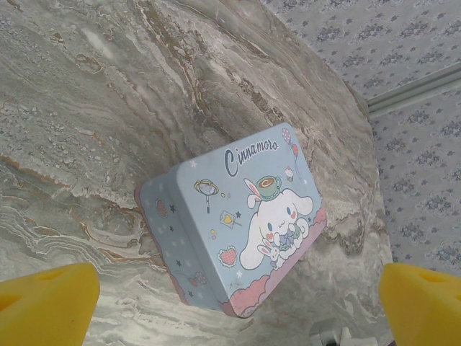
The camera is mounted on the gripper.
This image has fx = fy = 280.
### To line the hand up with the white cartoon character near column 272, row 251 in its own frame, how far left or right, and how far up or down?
Aligning the claw with the white cartoon character near column 272, row 251 in the gripper's frame takes 3.1 cm right and 9.9 cm down.

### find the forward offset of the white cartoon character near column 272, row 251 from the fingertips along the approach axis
The white cartoon character near column 272, row 251 lies ahead of the gripper tips, along the gripper axis, by 12.8 cm.

